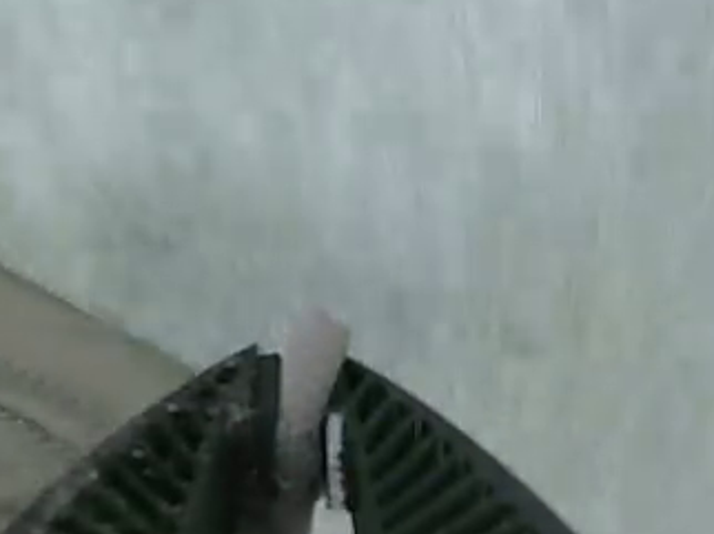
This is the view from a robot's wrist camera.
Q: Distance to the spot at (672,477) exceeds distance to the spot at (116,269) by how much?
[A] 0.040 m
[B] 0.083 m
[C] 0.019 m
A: [A] 0.040 m
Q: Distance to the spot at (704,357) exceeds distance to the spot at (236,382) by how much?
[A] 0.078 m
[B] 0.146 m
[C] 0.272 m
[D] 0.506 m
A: [B] 0.146 m
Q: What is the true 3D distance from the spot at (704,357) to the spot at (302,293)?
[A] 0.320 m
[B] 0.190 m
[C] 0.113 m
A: [C] 0.113 m
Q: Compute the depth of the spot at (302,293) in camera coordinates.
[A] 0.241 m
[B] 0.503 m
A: [A] 0.241 m
